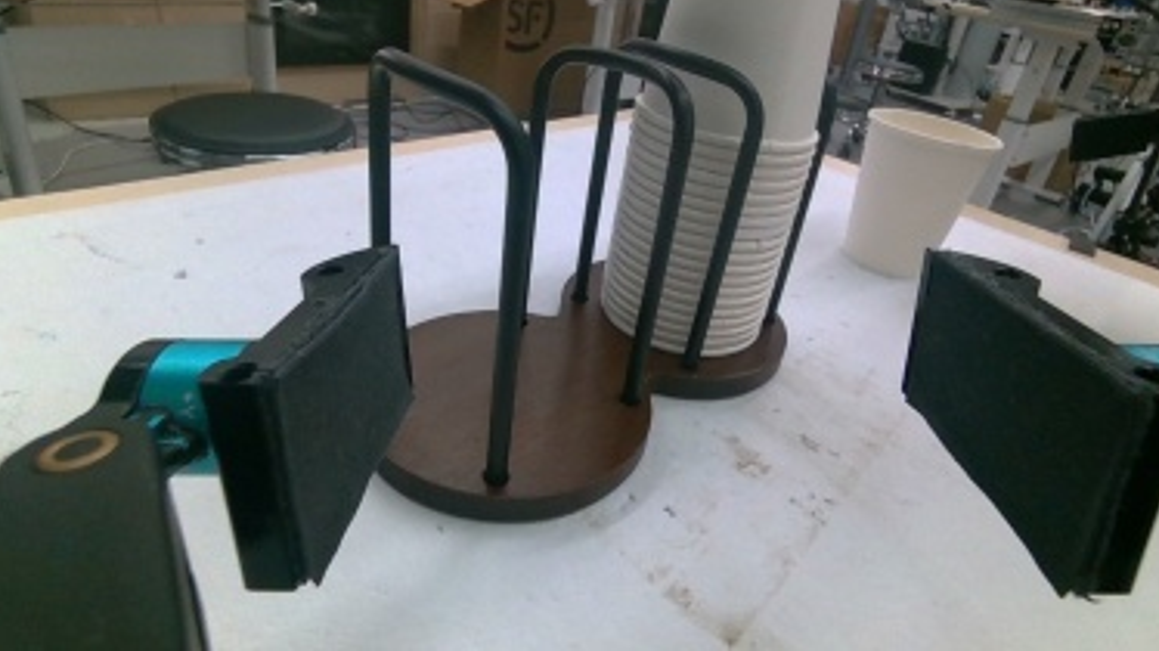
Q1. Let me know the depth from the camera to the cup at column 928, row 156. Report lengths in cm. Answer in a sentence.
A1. The distance from the camera to the cup at column 928, row 156 is 37.8 cm.

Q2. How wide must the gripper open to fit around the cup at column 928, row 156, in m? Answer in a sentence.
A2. To grasp the cup at column 928, row 156, the gripper must open about 0.061 m.

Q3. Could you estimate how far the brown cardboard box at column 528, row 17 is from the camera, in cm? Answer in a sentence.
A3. The z-distance from the camera to the brown cardboard box at column 528, row 17 is 266.2 cm.

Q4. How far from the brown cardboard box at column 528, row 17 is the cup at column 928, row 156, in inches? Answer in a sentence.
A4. Measured point to point, the cup at column 928, row 156 and the brown cardboard box at column 528, row 17 are 99.4 in apart.

